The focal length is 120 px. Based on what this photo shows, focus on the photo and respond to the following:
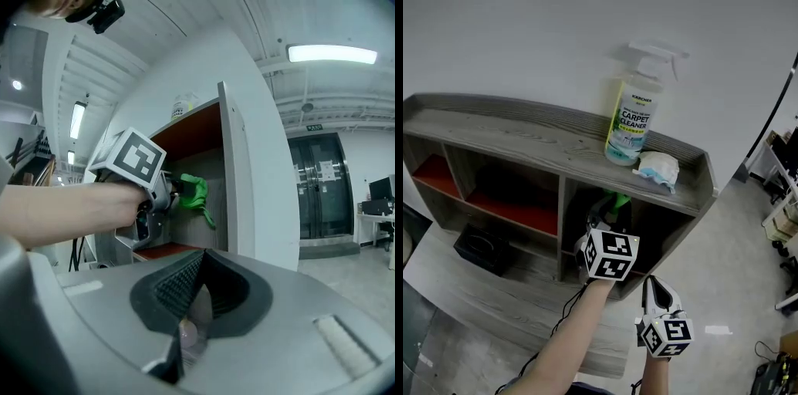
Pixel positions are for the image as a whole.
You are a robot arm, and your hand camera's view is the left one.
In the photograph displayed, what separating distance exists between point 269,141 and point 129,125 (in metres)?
0.963

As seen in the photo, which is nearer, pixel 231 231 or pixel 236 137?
pixel 231 231

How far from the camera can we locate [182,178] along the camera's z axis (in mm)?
274

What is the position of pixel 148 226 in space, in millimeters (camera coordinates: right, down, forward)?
(-75, 44, 172)

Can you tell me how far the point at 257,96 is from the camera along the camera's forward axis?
0.231 meters

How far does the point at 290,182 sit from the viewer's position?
7.50 inches

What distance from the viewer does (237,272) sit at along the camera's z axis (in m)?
0.066

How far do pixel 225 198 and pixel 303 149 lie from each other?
3165 mm

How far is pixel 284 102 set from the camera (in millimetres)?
1307

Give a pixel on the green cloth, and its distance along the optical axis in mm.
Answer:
(199, 193), 283 mm

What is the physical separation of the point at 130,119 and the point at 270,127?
3.197ft

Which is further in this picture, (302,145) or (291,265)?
(302,145)

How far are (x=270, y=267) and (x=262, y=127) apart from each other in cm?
28.5

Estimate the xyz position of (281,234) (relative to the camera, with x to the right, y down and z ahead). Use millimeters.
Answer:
(164, 74, 193)

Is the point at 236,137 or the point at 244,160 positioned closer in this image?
the point at 236,137

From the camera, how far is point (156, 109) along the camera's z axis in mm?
524

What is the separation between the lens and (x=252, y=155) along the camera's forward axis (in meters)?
0.236

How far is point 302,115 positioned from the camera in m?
1.391
